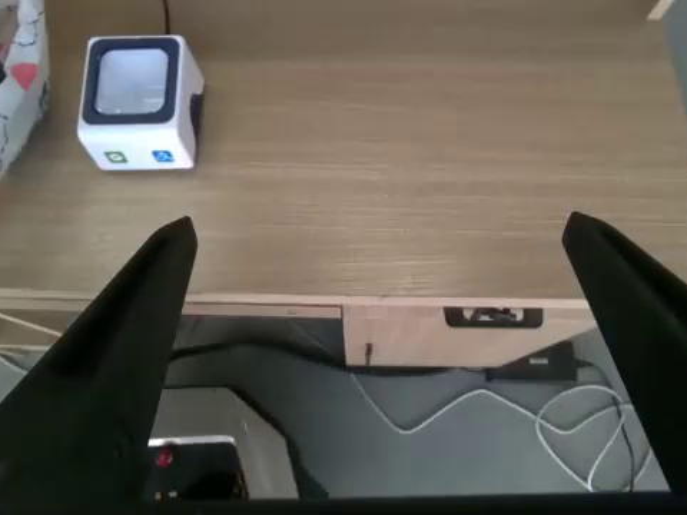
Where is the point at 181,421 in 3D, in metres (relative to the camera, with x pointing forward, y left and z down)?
(0.951, 0.331, 0.335)

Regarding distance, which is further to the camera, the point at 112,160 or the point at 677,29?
the point at 677,29

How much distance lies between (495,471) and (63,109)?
106.5 cm

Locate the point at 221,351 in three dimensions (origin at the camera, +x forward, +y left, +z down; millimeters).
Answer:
(1124, 294, 226)

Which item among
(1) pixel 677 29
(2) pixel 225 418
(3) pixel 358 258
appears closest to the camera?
(3) pixel 358 258

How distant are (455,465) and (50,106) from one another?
3.338 feet

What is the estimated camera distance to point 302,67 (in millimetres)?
515

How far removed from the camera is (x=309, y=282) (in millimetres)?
432

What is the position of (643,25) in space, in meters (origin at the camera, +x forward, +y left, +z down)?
(0.549, -0.355, -0.276)

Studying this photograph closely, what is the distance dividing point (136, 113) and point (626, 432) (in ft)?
3.961

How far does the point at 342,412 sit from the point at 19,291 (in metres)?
0.792

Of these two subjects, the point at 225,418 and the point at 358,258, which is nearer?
the point at 358,258

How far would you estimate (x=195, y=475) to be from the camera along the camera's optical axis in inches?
35.68

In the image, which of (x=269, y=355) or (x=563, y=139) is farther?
(x=269, y=355)

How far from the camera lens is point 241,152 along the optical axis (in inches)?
18.77

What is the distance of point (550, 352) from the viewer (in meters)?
1.122

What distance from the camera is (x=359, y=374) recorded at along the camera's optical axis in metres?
1.118

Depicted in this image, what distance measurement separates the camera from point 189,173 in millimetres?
467

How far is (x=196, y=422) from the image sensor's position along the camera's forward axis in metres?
0.946

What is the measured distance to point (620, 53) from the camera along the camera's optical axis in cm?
53.4

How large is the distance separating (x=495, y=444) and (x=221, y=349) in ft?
2.226

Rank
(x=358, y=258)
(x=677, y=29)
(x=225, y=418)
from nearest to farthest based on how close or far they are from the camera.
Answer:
(x=358, y=258)
(x=225, y=418)
(x=677, y=29)

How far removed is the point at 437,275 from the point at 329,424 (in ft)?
2.447
